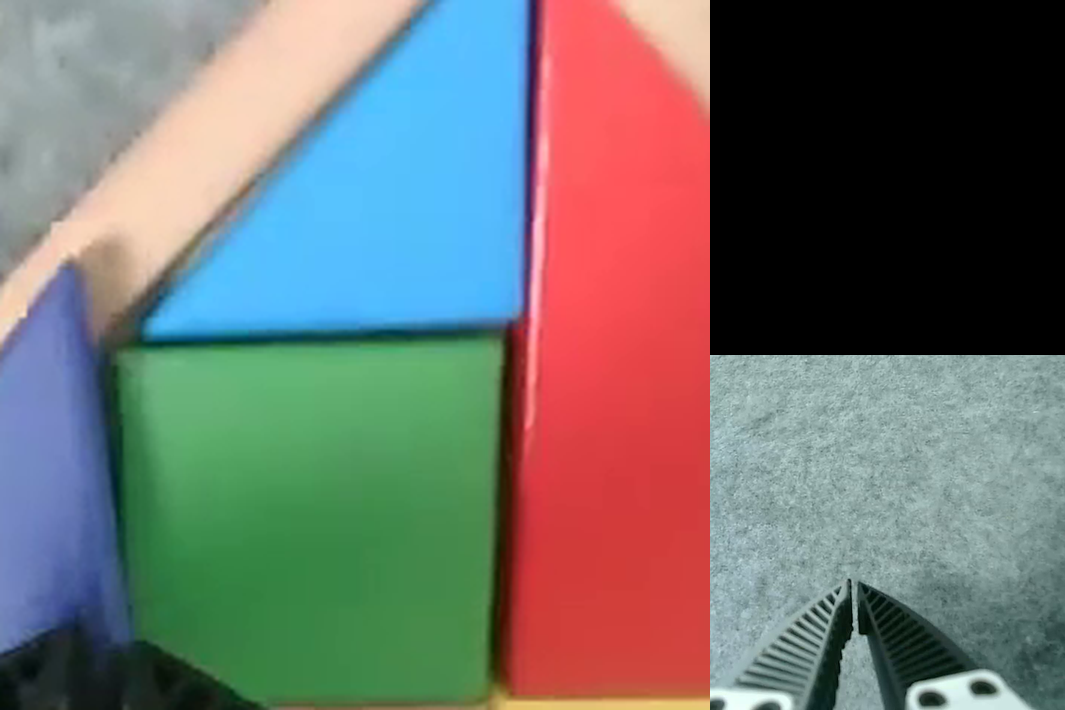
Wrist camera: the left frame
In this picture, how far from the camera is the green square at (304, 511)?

Relative to the camera, the green square at (304, 511) sits at a depth of 126 millimetres.

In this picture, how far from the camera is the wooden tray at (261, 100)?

Relative to the camera, the wooden tray at (261, 100) sits at a depth of 121 millimetres.

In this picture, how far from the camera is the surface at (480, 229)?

Relative to the camera, the surface at (480, 229) sits at a depth of 125 millimetres.

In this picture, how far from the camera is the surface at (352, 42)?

Relative to the camera, the surface at (352, 42) sits at a depth of 121 millimetres.

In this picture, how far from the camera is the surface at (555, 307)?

Relative to the camera, the surface at (555, 307) sits at a depth of 126 millimetres.

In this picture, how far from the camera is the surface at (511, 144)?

Relative to the camera, the surface at (511, 144) sits at a depth of 124 millimetres.

